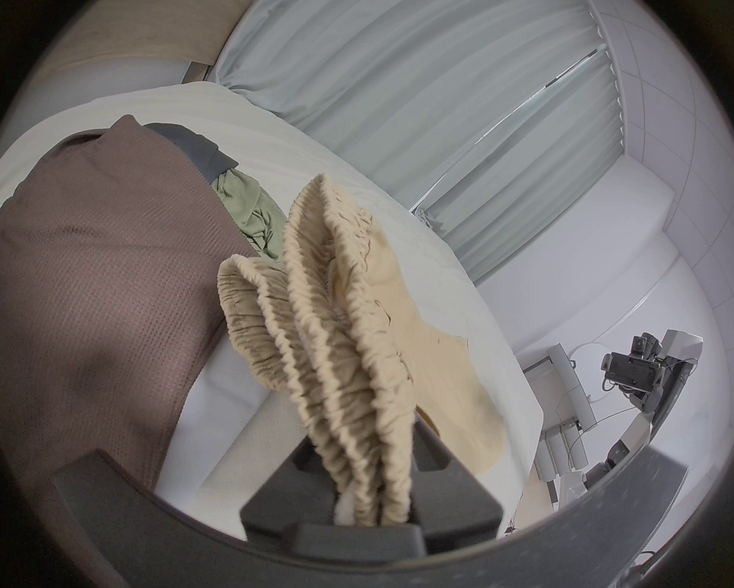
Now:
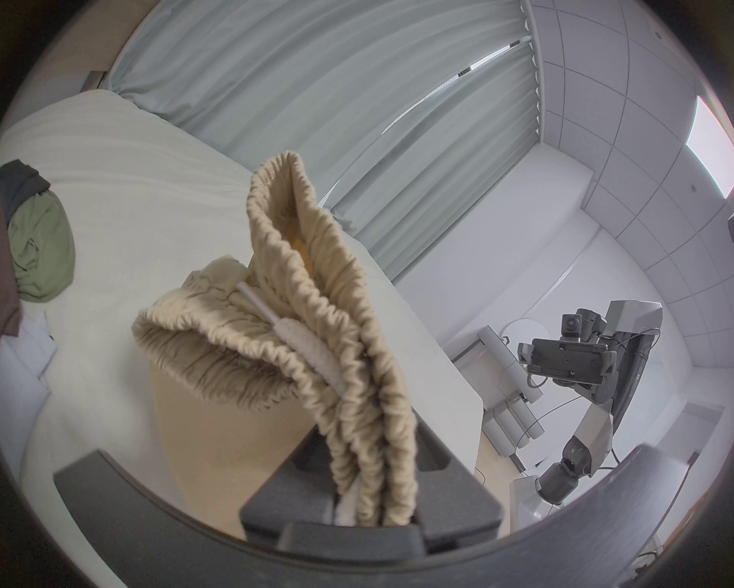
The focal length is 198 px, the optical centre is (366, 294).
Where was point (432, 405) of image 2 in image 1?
[512, 398]
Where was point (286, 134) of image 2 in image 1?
[392, 140]
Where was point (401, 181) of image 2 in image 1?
[492, 188]
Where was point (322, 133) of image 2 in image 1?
[424, 140]
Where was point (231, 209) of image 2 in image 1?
[368, 209]
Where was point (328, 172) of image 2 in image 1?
[427, 176]
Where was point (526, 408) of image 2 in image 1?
[578, 436]
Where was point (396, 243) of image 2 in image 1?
[481, 248]
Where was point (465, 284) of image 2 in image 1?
[543, 297]
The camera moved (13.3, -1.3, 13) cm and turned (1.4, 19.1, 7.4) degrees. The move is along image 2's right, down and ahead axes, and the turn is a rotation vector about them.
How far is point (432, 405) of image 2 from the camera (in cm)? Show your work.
In image 1: (512, 398)
Lens distortion: too large to triangulate
Estimated depth ≈ 48.9 cm
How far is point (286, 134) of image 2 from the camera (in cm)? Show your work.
In image 1: (392, 140)
Lens distortion: too large to triangulate
Estimated depth ≈ 81.4 cm
